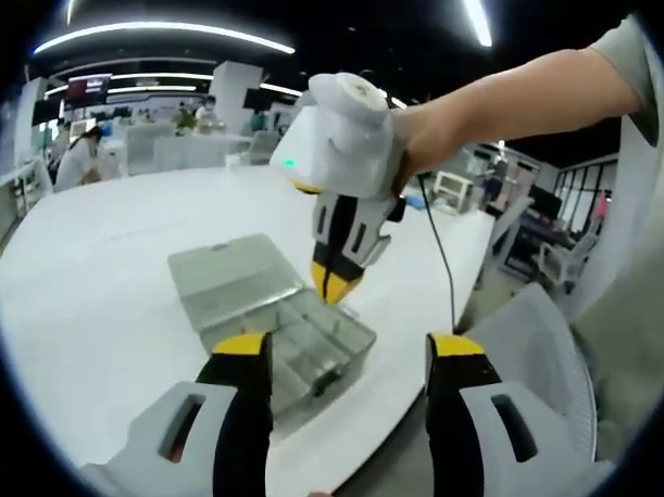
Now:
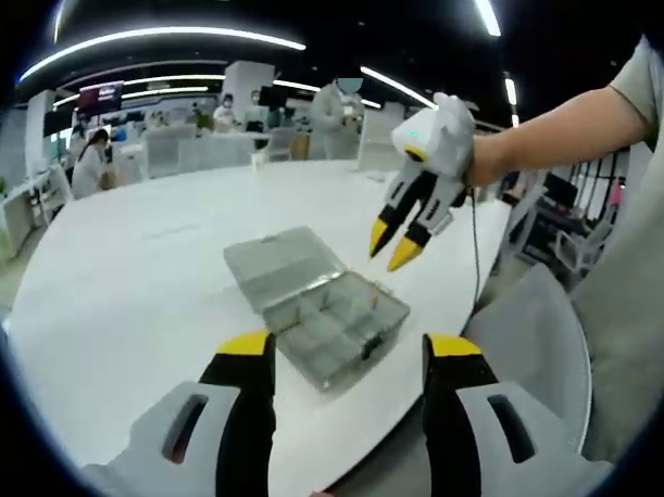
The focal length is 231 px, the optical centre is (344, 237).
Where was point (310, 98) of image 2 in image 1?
[292, 103]
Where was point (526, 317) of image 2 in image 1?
[516, 346]
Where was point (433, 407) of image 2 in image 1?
on the gripper
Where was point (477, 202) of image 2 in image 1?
[459, 213]
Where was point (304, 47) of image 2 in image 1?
[293, 50]
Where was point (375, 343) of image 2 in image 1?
[332, 377]
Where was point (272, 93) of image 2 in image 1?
[257, 96]
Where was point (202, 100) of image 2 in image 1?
[189, 100]
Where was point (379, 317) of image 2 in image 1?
[341, 343]
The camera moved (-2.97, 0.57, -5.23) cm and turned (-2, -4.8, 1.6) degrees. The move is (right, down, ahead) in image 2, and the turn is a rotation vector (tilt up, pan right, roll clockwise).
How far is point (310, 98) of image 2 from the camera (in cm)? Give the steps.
Match in image 1: (292, 103)
Lens distortion: too large to triangulate
Depth by eye ≈ 415.6 cm
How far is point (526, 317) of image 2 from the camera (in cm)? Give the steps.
Match in image 1: (516, 346)
Lens distortion: too large to triangulate
Depth by eye ≈ 23.2 cm
